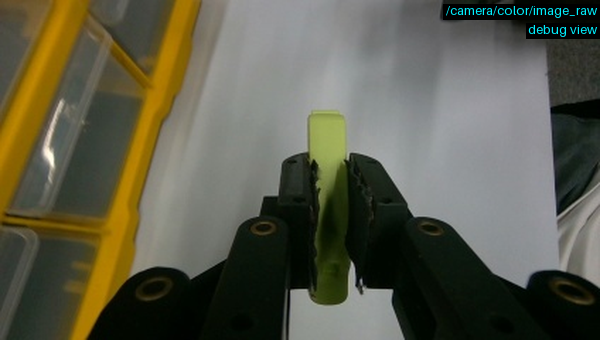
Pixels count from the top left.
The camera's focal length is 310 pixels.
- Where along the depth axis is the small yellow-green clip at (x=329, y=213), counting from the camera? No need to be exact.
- 9 cm
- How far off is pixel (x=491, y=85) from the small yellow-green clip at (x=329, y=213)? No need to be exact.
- 26 cm
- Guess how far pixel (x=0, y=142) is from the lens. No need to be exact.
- 14 cm
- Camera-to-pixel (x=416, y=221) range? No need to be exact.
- 7 cm
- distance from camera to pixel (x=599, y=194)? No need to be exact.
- 27 cm
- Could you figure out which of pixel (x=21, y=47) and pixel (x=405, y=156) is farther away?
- pixel (x=405, y=156)
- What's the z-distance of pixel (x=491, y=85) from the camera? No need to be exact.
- 27 cm
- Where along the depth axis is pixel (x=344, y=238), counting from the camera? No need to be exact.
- 9 cm
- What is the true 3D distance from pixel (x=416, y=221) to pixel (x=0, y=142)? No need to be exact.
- 18 cm
